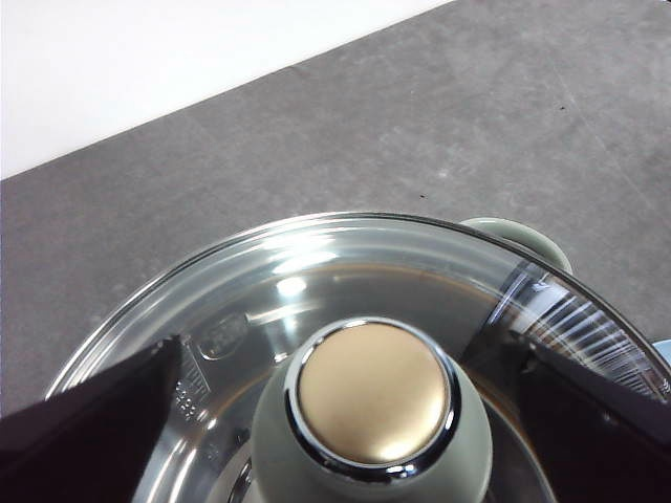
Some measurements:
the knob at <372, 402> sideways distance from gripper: right: 8 mm
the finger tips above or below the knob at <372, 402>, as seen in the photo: above
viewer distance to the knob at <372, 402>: 124 mm
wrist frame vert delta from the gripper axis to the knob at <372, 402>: down: 8 mm
